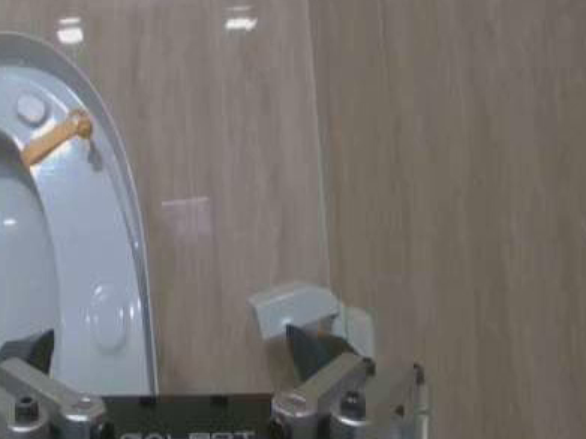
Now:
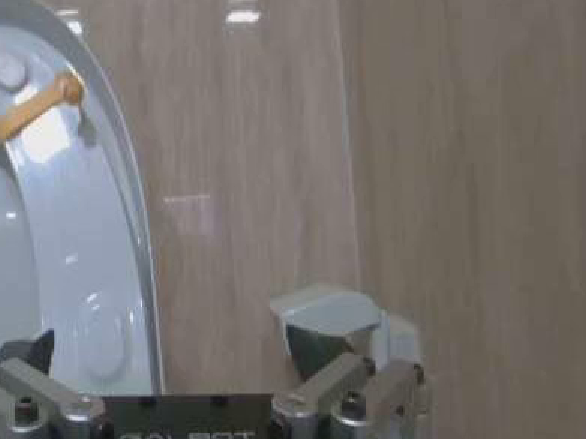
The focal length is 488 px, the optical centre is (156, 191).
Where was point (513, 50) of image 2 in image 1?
[428, 95]
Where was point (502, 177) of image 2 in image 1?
[423, 194]
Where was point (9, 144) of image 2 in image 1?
[33, 168]
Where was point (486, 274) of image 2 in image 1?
[414, 271]
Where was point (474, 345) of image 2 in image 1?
[407, 327]
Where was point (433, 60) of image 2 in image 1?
[378, 95]
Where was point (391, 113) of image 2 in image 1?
[350, 135]
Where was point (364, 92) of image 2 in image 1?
[331, 115]
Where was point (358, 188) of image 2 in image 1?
[327, 197]
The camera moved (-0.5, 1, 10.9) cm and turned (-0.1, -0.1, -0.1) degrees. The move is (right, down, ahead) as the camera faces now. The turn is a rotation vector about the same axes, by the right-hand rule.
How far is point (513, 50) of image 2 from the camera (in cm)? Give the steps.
In image 1: (428, 95)
Lens distortion: small, but non-square pixels can throw off triangulation
Depth: about 38.2 cm
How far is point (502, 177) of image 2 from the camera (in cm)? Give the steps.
In image 1: (423, 194)
Lens distortion: small
With the camera's turn undone = (423, 194) rotated by (0.1, 0.1, 0.1) degrees = (424, 194)
Disparity in x = 424 - 502 = -78 px
Pixels from centre = 424 - 156 = 268 px
Depth = (focal length * move right - pixels from centre * move ahead) / disparity = (488 * (-0.5) - 268 * 10.9) / (-78) = (-244 - 2921.2) / (-78) = -3165.2 / (-78) = 40.6 cm
